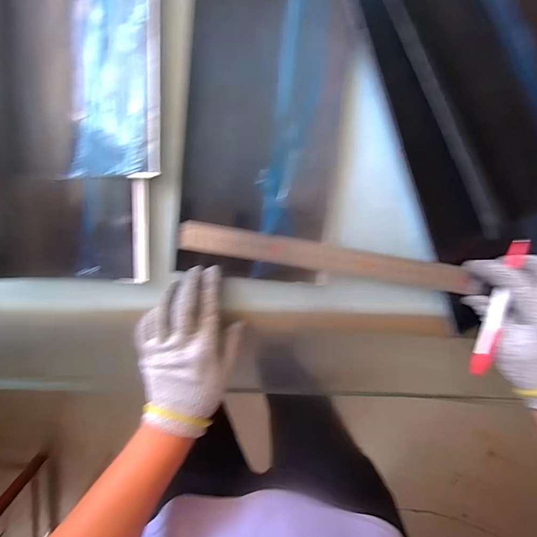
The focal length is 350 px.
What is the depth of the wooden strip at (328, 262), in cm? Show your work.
Opposite edges: (178, 234), (479, 285)
Real size across the line of sight ≈ 32.4 cm
Apparent size = √((479 - 178)² + (285 - 234)²) = 305 px
Depth = focal length · real size / apparent size = 350 · 32.4 / 305 = 37.2 cm
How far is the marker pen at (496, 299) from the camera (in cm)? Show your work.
Opposite edges: (521, 239), (476, 375)
Real size across the line of sight ≈ 14.3 cm
Apparent size = √((521 - 476)² + (375 - 239)²) = 143 px
Depth = focal length · real size / apparent size = 350 · 14.3 / 143 = 35.0 cm
